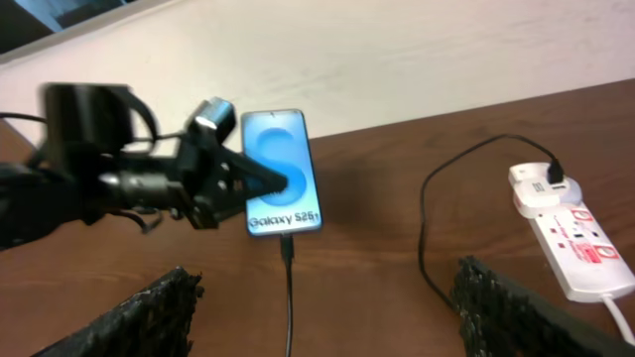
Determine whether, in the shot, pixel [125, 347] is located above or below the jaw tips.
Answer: below
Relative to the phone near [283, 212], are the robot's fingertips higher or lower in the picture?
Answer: lower
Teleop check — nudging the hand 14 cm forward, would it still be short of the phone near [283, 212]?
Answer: yes
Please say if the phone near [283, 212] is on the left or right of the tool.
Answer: left
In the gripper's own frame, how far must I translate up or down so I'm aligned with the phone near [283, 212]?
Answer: down by 9.3 cm
